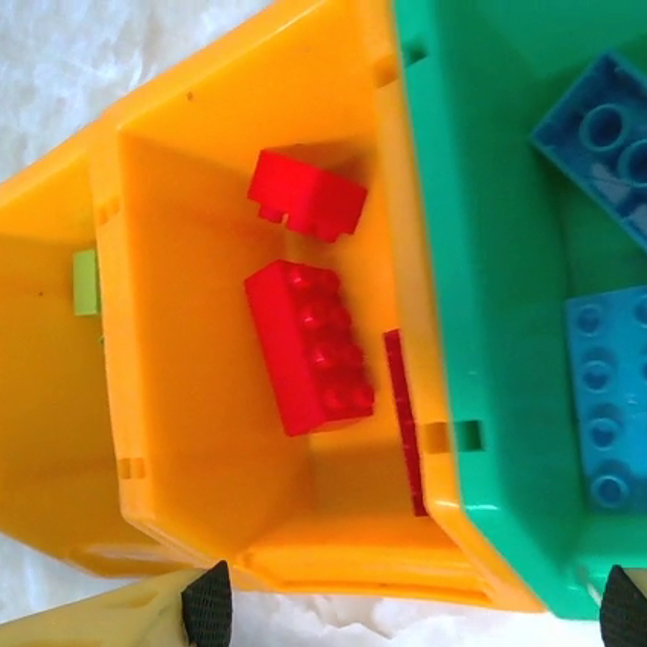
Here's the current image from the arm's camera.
Q1. After turning the image a quarter turn counterclockwise, would the red lego at [313, 357] sit above or below the lime green lego at [86, 260]?
A1. above

Q2. Does the lime green lego at [86, 260] sit sideways between the red lego at [313, 357] and the image's right edge?
A2. no

